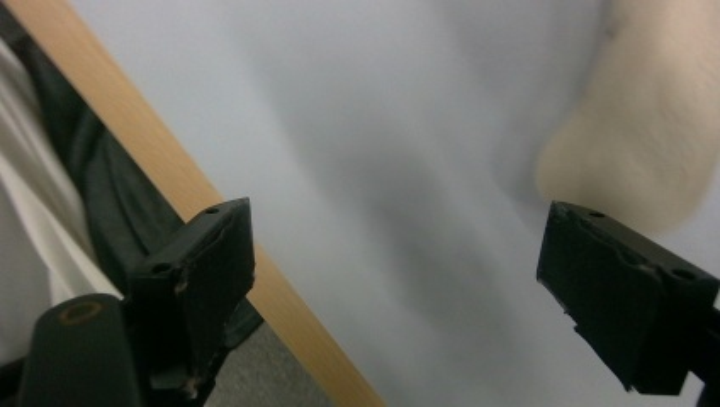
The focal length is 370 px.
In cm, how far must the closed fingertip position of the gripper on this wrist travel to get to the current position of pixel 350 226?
4.4

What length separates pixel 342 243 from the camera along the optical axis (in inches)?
6.15

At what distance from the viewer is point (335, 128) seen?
14.5cm

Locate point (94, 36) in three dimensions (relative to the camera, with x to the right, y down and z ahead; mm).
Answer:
(-106, -67, 146)

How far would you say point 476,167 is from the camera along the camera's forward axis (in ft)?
0.470

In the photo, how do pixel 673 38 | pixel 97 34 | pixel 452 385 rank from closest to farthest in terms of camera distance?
1. pixel 673 38
2. pixel 97 34
3. pixel 452 385

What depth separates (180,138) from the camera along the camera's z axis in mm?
152

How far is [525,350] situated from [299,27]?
163 millimetres

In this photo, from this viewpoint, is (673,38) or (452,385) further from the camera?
(452,385)

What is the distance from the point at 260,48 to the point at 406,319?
5.00 inches

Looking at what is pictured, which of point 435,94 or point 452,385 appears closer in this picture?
point 435,94

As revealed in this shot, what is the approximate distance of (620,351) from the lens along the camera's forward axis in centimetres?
6.8

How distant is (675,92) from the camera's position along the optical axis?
13.0 centimetres

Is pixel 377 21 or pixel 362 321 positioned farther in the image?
pixel 362 321

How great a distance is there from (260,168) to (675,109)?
0.514 feet

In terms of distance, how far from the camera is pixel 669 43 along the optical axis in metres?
0.126

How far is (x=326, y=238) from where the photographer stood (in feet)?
0.514

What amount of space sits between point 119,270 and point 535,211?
23.2cm

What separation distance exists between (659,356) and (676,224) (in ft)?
0.345

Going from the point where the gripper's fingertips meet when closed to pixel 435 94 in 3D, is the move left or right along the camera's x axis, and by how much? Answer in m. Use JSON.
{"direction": "right", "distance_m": 0.020}

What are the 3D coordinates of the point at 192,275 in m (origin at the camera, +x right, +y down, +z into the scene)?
(-0.026, 0.011, 0.058)

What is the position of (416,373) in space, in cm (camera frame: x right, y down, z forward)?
(2.7, 7.8, 16.9)

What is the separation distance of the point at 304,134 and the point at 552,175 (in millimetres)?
97

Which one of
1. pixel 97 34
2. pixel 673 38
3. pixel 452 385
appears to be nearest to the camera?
pixel 673 38

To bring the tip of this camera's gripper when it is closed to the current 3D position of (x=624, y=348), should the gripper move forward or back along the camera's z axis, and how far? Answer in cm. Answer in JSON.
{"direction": "back", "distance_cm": 4.5}

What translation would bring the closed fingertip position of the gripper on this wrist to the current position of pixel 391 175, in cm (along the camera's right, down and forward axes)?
(0.4, -2.0, 3.5)

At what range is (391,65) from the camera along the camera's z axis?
13.7 cm
